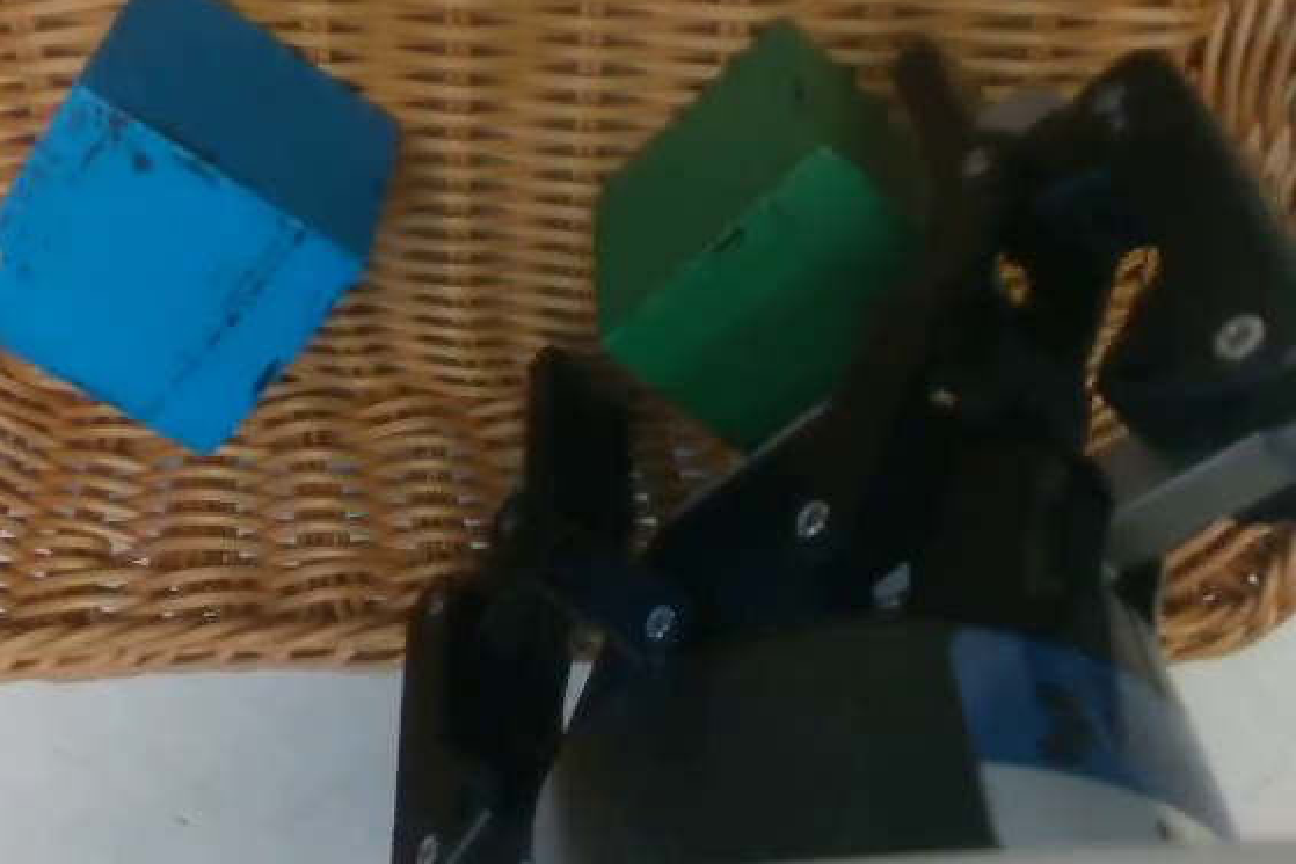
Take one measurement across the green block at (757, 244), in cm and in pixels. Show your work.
Actual size ≈ 6.2 cm
Opposite edges: (640, 380), (879, 105)
Size in the image = sqrt((879 - 640)^2 + (380 - 105)^2) = 364 px
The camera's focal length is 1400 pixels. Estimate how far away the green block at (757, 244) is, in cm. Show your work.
Distance = focal length * actual size / size in the image = 1400 * 6.2 / 364 = 23.8 cm
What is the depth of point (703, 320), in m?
0.23
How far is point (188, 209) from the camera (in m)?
0.21
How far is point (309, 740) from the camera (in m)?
0.40
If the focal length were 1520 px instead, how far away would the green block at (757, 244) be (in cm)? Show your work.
Distance = focal length * actual size / size in the image = 1520 * 6.2 / 364 = 25.9 cm
